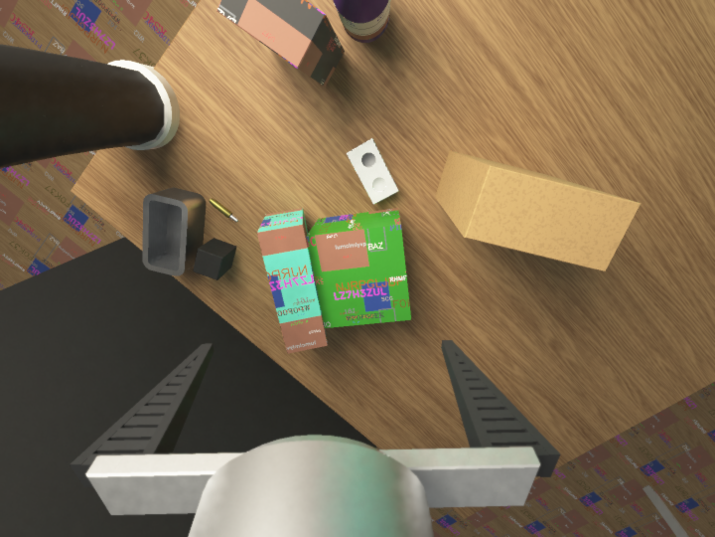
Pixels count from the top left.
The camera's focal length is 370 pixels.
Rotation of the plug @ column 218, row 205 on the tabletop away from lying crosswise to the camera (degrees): 40
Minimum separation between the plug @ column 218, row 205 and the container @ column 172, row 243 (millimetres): 6
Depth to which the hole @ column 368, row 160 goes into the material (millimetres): 16
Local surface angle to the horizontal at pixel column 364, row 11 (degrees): 67
